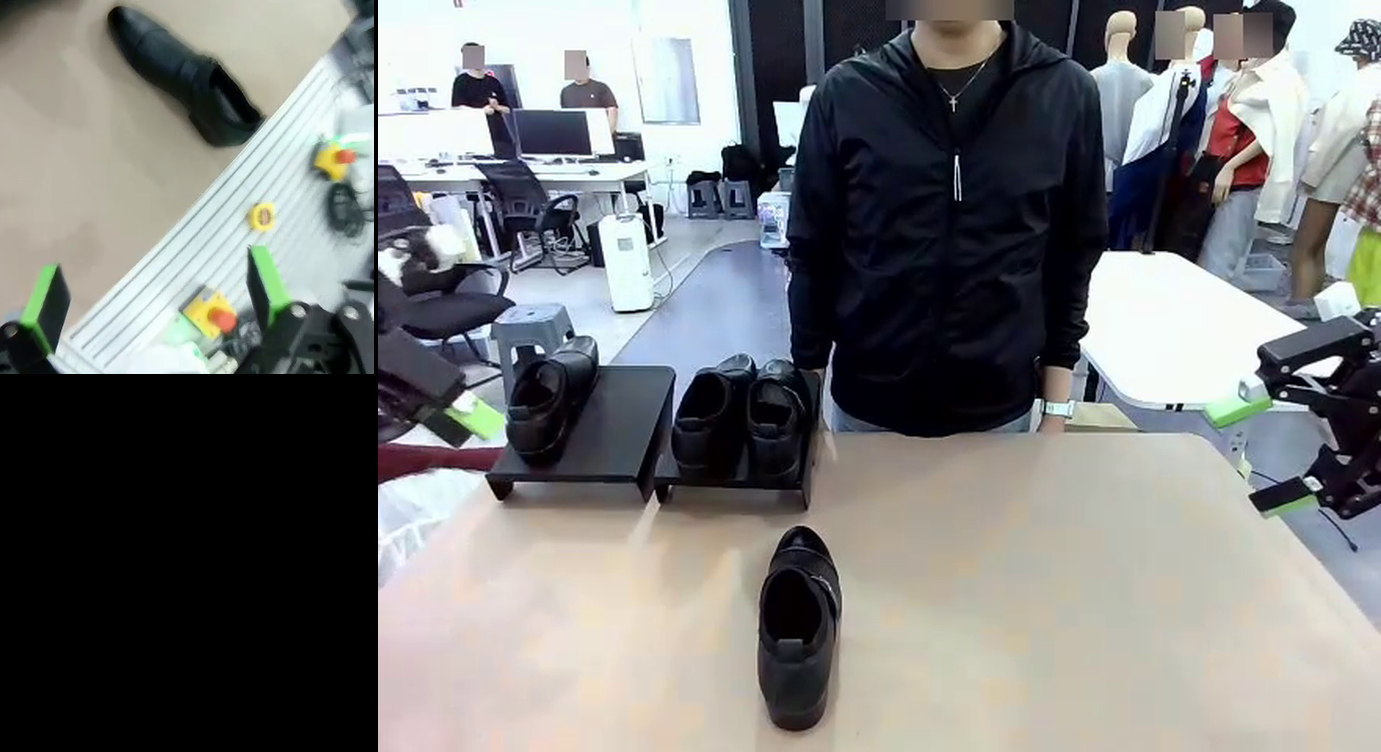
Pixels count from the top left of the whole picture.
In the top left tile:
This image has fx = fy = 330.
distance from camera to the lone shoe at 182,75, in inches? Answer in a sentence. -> The lone shoe at 182,75 sits 16.8 inches from the camera.
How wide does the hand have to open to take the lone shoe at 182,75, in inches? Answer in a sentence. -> The lone shoe at 182,75 is approximately 3.0 inches in width.
